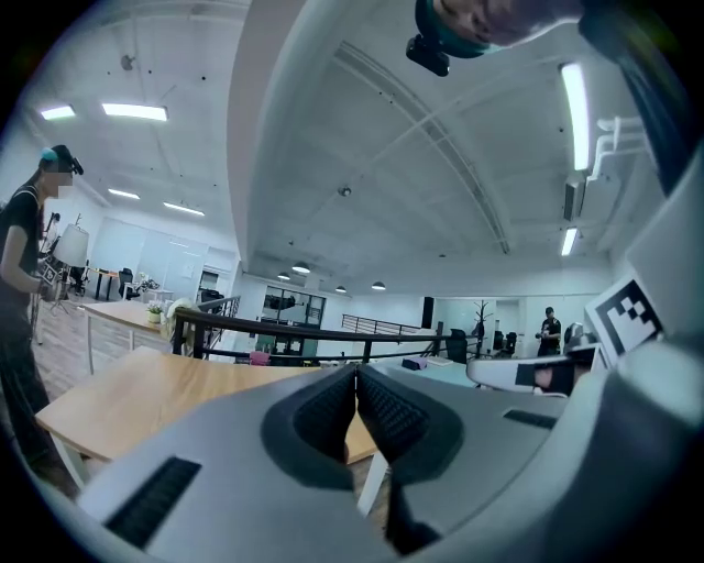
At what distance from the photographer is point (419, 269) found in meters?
5.421

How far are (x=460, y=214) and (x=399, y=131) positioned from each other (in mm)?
2294

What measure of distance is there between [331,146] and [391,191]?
4.632ft

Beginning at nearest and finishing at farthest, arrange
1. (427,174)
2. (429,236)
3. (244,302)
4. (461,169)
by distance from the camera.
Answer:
(461,169) → (427,174) → (429,236) → (244,302)

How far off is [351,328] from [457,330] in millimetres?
4810

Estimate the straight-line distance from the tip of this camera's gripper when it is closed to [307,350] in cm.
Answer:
863.0

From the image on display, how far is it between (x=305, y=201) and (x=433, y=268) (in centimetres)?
433.8

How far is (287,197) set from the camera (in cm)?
342.9

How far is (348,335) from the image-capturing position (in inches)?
55.14

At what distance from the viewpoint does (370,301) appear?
6.765 meters

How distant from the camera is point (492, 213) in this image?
100.31 inches

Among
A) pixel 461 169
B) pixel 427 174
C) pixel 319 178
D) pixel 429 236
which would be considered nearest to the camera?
pixel 461 169

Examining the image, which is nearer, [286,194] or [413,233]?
[286,194]

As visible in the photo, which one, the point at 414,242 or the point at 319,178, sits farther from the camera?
the point at 414,242

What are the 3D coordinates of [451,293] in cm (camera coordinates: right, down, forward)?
(309.9, 34.4, 474.1)

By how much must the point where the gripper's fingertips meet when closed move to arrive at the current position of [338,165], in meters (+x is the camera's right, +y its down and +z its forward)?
(-0.258, -2.100, 2.439)

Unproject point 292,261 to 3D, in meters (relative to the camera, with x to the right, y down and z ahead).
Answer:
(-2.592, -0.900, 6.840)

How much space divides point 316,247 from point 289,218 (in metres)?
1.642

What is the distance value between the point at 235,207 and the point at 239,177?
64.2cm

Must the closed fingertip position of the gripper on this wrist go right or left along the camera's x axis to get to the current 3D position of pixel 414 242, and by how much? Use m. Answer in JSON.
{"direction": "right", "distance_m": 1.813}

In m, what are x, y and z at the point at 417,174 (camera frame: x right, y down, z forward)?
(1.123, -1.872, 2.470)

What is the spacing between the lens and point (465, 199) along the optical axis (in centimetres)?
270.2

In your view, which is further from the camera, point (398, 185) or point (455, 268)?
point (455, 268)

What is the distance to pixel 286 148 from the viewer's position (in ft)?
7.268

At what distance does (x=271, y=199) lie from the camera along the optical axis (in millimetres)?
3465

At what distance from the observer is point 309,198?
3468 millimetres

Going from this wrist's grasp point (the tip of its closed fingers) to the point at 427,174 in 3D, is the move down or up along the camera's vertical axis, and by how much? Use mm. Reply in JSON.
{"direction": "up", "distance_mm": 1914}
